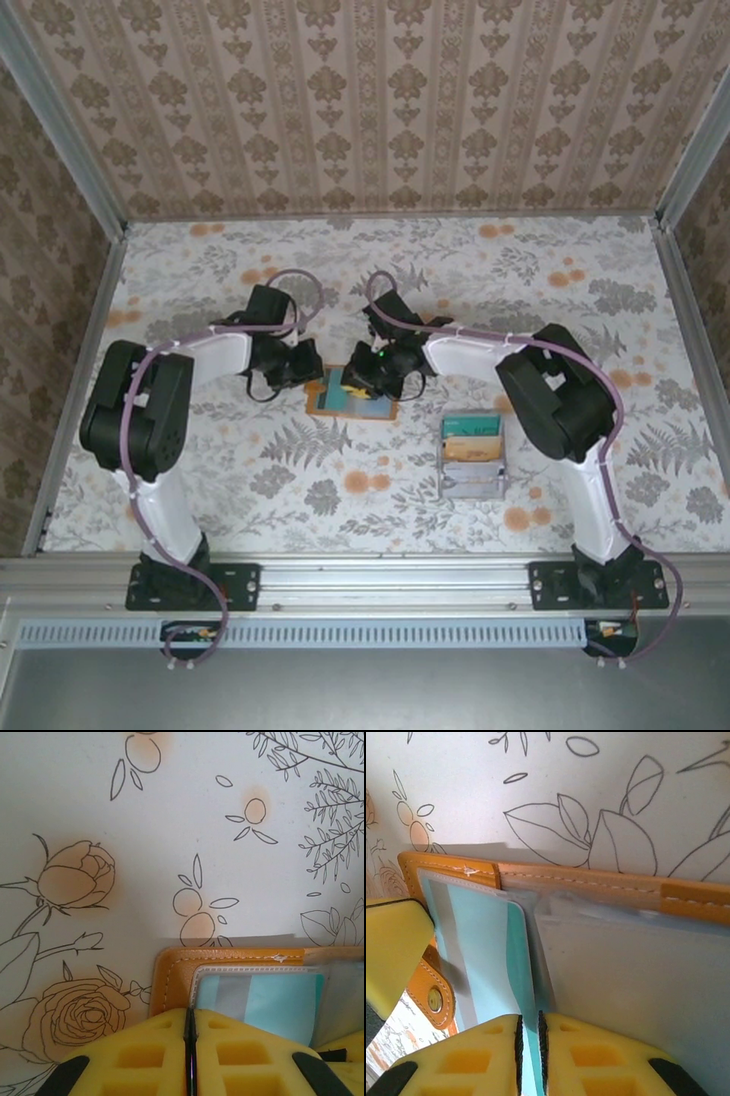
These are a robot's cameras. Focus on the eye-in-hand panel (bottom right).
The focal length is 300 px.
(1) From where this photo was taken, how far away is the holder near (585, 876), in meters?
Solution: Looks like 0.069m.
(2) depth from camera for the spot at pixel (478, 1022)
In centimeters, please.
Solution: 12.0cm or so.
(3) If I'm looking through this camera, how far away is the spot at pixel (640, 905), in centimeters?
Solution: About 6.2cm from the camera.
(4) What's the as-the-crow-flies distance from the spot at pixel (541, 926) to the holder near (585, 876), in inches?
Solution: approx 0.7in
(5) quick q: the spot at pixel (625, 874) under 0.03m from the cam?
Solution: no
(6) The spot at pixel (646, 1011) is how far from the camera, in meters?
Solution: About 0.067m from the camera.
